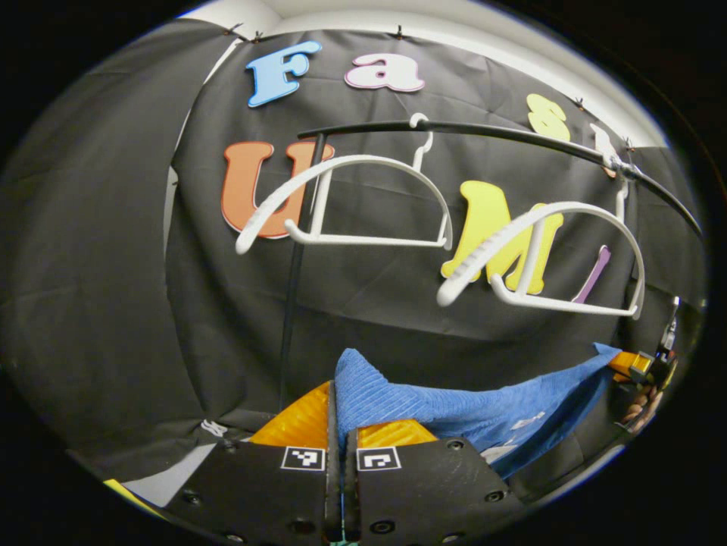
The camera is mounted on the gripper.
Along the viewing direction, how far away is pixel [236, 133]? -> About 49.1 cm from the camera.
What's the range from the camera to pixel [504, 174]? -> It's 52.5 cm away.
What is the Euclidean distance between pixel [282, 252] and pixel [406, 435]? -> It comes to 56.5 cm.
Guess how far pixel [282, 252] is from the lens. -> Roughly 57.8 cm from the viewpoint.
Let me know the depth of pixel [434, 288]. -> Somewhere near 59.4 cm.
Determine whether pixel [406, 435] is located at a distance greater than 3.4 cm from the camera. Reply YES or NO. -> YES.
